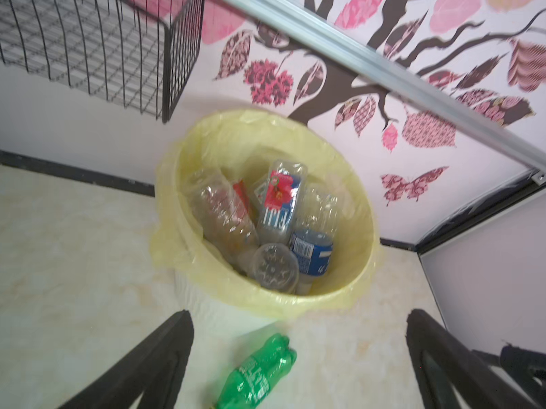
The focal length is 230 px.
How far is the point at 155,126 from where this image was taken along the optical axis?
1.502ft

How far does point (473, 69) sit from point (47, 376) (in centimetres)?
77.8

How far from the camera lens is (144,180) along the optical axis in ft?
1.834

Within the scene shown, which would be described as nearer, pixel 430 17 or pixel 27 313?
pixel 430 17

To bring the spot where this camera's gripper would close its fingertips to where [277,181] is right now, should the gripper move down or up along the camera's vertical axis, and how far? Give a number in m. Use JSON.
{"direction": "up", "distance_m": 0.079}

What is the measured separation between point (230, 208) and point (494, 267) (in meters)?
0.764

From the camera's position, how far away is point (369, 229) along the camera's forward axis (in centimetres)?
30.3

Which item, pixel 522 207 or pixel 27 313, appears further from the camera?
pixel 522 207

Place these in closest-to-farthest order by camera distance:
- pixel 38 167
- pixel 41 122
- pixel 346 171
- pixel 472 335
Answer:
pixel 346 171
pixel 41 122
pixel 38 167
pixel 472 335

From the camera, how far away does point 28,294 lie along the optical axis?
391 millimetres

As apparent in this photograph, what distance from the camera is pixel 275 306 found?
0.206 metres

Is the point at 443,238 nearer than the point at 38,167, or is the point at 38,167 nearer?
the point at 38,167

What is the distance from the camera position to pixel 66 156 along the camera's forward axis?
0.511 meters

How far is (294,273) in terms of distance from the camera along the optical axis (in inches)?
10.55

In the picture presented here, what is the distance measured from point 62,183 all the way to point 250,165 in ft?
1.228

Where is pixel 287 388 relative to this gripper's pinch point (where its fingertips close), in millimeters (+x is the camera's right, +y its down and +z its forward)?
(19, 270, 338)

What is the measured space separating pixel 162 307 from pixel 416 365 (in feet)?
1.456

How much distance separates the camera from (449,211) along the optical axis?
70.1cm

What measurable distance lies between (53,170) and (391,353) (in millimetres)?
826

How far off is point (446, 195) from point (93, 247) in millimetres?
868

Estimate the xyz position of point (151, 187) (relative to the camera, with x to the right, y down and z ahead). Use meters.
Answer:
(-0.275, -0.038, 0.560)

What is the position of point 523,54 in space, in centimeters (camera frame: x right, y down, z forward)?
(41.6, -23.4, 32.6)

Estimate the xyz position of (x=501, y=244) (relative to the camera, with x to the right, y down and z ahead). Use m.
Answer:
(0.656, 0.110, 0.592)

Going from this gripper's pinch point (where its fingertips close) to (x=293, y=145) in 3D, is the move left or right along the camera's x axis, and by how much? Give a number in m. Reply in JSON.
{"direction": "right", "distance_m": 0.028}

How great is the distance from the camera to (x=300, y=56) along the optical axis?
35.4 centimetres

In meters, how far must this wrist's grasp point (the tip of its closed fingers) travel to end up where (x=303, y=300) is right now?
0.120

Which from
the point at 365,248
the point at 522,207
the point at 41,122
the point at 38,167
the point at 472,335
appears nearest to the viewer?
the point at 365,248
